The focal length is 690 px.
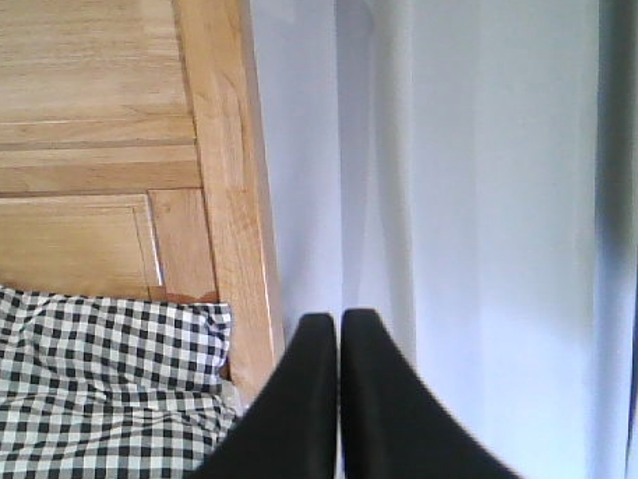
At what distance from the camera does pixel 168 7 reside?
0.677 m

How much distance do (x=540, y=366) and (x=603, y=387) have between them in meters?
0.196

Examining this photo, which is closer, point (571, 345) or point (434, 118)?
point (434, 118)

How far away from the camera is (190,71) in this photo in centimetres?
69.2

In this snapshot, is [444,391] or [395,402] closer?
[395,402]

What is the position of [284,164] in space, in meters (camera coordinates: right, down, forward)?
(-0.043, -0.094, 0.857)

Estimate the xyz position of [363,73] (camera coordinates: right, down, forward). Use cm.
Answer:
(5.3, -19.8, 80.9)

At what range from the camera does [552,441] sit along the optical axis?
0.911 meters

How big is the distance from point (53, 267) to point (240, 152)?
0.270 m

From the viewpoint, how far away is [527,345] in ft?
2.883

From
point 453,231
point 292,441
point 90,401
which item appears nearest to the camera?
point 292,441

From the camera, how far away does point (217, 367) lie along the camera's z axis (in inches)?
31.61

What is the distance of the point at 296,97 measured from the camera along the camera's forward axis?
0.835 metres

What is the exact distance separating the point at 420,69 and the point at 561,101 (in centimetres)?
17.0

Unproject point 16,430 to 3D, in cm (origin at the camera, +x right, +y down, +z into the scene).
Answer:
(-28.4, 17.8, 67.7)

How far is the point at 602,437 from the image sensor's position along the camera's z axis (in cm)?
105.5

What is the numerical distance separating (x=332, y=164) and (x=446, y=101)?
165mm

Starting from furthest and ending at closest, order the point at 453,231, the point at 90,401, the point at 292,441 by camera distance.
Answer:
the point at 453,231 > the point at 90,401 > the point at 292,441

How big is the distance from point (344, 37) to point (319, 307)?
1.131 feet

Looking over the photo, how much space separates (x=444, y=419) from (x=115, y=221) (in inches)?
29.12

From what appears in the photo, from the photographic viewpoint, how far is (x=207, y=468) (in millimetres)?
74

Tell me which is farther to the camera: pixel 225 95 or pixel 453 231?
pixel 453 231

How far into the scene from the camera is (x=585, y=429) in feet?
2.964
